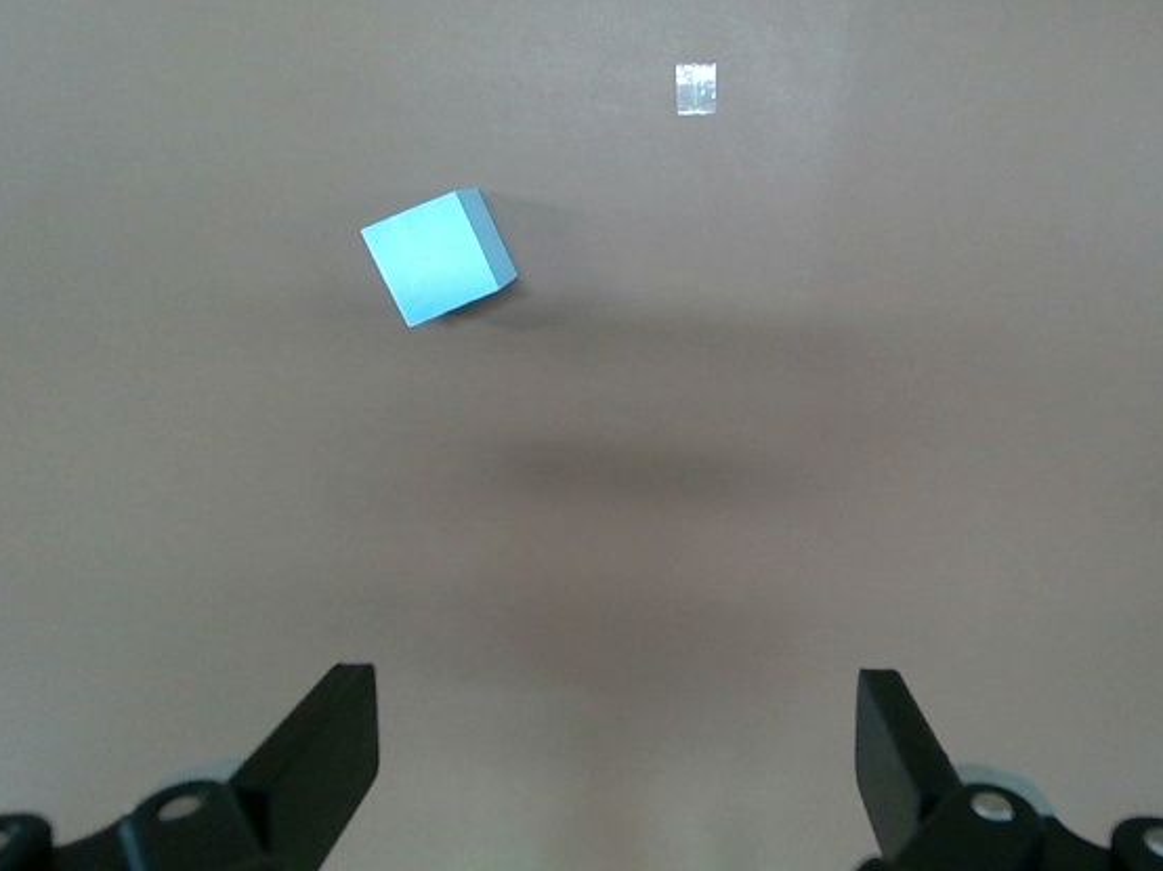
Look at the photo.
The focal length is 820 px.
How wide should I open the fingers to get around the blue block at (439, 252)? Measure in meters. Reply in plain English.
Edge to edge, the blue block at (439, 252) spans 0.071 meters.
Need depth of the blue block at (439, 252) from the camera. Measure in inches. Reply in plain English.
The blue block at (439, 252) sits 18.4 inches from the camera.
